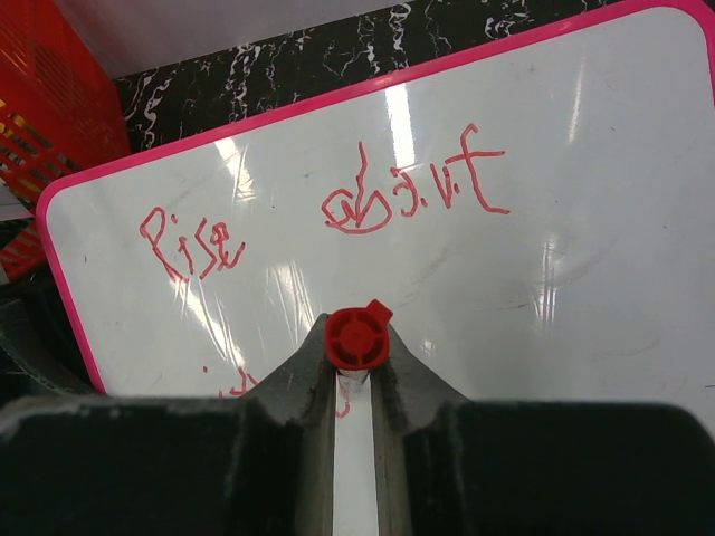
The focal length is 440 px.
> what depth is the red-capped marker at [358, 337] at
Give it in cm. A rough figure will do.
10
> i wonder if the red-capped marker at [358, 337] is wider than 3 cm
No.
